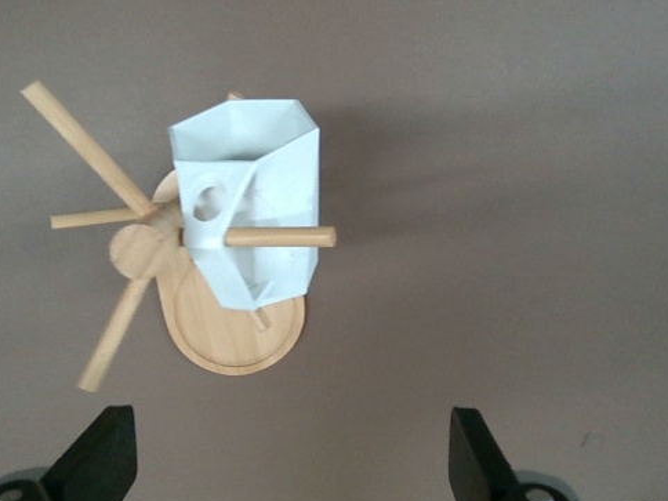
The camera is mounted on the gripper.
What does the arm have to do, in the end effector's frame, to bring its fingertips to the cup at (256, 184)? 24 millimetres to the left, 80 millimetres up and 103 millimetres forward
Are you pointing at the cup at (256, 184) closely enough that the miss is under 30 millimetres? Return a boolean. False
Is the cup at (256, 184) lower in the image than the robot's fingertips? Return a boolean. False
